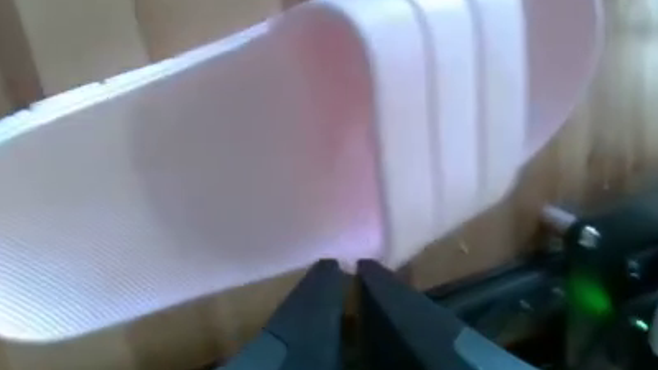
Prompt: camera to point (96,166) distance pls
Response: Close to 18.2 cm.

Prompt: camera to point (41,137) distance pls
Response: Close to 17.2 cm.

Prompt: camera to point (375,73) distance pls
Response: Close to 15.6 cm.

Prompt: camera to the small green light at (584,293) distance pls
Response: Close to 26.6 cm.

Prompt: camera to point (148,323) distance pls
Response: Close to 20.8 cm.

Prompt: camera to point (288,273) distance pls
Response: Close to 22.6 cm.

